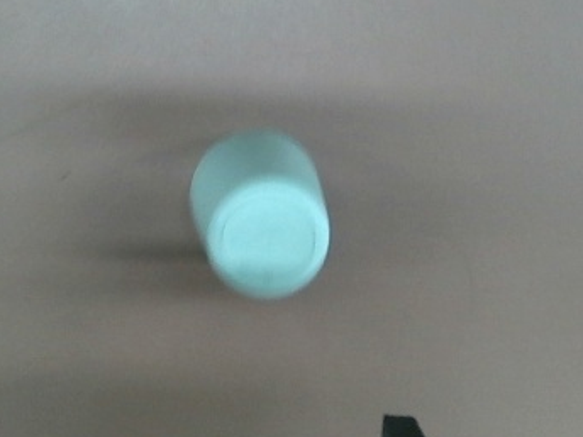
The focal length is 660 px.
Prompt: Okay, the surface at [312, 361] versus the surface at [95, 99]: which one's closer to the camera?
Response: The surface at [95, 99].

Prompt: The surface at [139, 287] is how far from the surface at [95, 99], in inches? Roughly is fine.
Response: 4 inches.

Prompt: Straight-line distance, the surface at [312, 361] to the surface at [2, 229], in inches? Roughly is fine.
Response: 8 inches.

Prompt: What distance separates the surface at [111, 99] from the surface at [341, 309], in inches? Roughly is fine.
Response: 7 inches.

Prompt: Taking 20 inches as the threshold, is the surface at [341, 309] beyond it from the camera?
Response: No.

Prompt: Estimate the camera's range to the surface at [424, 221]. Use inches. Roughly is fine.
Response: 16 inches.

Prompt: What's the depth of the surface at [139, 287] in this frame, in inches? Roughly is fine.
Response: 15 inches.

